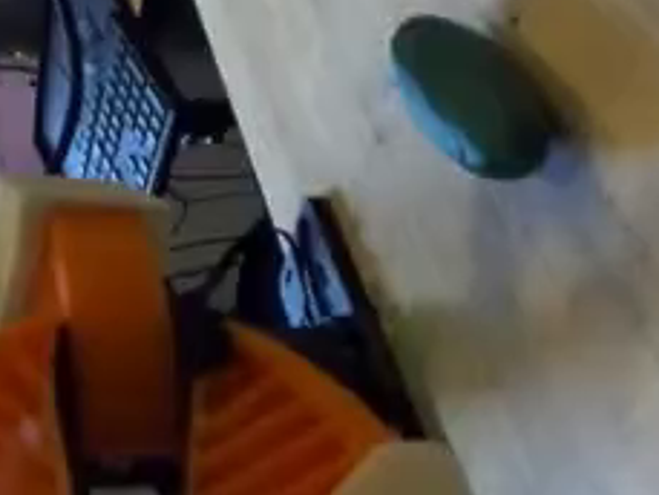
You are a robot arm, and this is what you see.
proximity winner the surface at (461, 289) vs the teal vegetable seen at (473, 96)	teal vegetable seen at (473, 96)
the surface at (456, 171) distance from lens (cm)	41.4
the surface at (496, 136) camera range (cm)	33.2
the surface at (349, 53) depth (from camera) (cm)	51.1
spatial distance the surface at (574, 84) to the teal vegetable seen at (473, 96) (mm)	29
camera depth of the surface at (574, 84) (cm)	34.4
